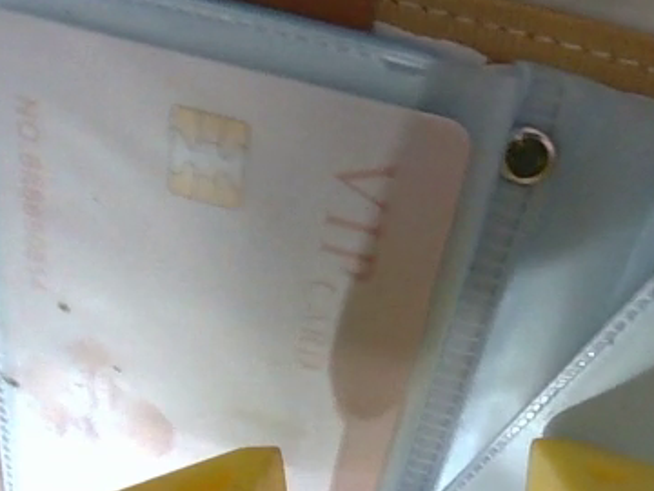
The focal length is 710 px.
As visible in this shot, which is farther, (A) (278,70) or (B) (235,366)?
(B) (235,366)

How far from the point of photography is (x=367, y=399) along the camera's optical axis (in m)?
0.094

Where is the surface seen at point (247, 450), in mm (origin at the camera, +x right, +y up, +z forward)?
(-9, -25, 90)

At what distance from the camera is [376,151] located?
0.251ft

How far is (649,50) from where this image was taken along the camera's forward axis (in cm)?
7.0

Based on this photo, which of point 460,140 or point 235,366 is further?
point 235,366

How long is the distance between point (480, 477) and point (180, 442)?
42mm

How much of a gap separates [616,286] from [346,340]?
3.4cm

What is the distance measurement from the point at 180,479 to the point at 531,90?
0.058 m

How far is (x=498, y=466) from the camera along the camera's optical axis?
0.310 feet

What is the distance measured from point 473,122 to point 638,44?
0.019 m

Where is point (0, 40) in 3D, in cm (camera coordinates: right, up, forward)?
(-3.5, 2.2, 8.0)

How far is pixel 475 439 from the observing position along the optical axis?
9.8 centimetres

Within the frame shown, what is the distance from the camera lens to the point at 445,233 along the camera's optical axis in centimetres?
8.0

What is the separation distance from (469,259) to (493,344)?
0.046 feet

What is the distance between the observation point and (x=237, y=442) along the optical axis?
0.334 ft

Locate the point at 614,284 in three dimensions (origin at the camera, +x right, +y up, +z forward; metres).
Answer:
(0.035, -0.005, 0.083)

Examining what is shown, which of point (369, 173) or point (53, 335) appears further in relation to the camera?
point (53, 335)

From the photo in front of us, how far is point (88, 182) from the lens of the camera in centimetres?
8.6

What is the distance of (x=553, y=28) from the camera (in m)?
0.070
